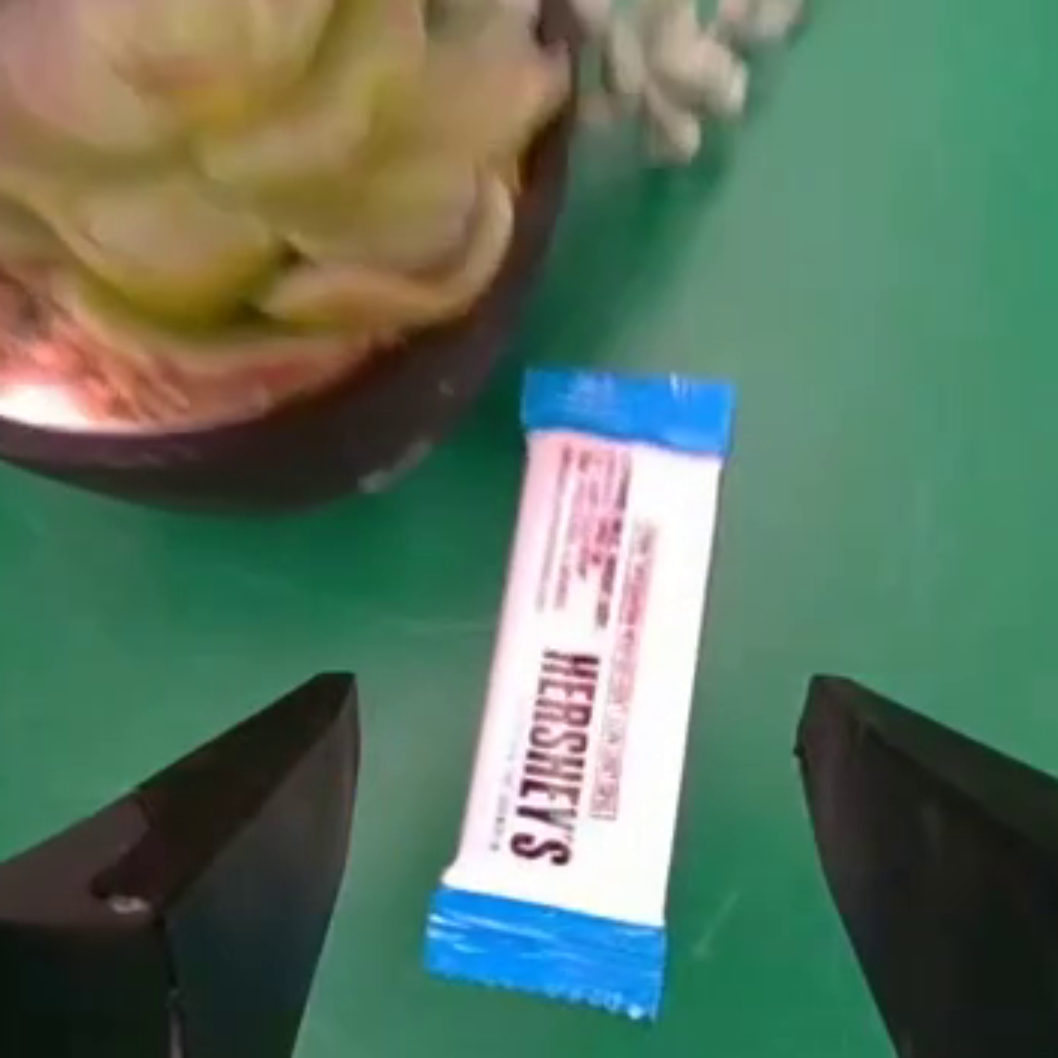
toward the blue-and-white candy bar, the camera-relative depth direction for the small potted plant: farther
Along the image's vertical axis, the small potted plant is displaced from the blue-and-white candy bar in this direction: up.
The small potted plant lies, in relation to the blue-and-white candy bar, on the left side of it in the image.
